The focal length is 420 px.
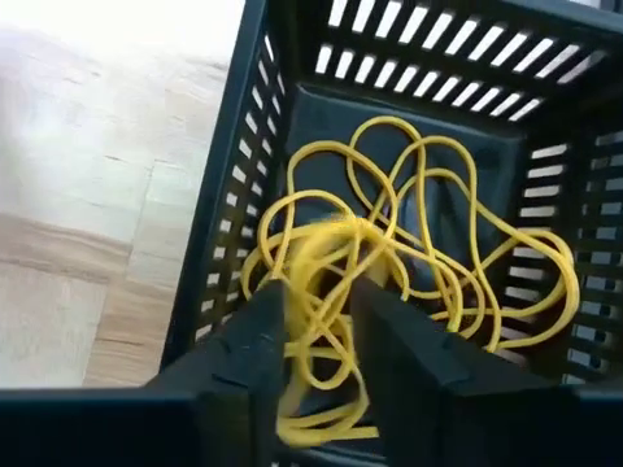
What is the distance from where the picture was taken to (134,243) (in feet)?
0.48

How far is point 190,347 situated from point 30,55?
4.85 inches

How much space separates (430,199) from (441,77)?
41mm

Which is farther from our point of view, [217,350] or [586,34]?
[586,34]

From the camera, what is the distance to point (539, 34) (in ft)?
0.37

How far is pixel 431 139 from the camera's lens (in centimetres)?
14.9

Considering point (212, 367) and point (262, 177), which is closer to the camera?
point (212, 367)

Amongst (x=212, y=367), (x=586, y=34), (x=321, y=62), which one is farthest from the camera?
(x=321, y=62)

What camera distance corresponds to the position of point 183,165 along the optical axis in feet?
0.48

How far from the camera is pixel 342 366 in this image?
0.459ft

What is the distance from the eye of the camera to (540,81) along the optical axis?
13.0cm

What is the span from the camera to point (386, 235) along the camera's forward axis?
14.4cm

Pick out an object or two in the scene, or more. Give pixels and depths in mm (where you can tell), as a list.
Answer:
- blurred yellow rubber band [321, 260]
- single yellow rubber band [316, 388]
- black bin [262, 117]: 120 mm

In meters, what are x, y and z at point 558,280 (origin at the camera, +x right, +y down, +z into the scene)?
(0.072, 0.014, 0.127)

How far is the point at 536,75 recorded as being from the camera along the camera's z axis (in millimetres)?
129

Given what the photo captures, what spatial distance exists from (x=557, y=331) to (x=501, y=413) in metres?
0.09

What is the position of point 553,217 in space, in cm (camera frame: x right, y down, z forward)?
(7.7, -0.5, 13.9)

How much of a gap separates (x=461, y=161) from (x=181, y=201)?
10.0 cm
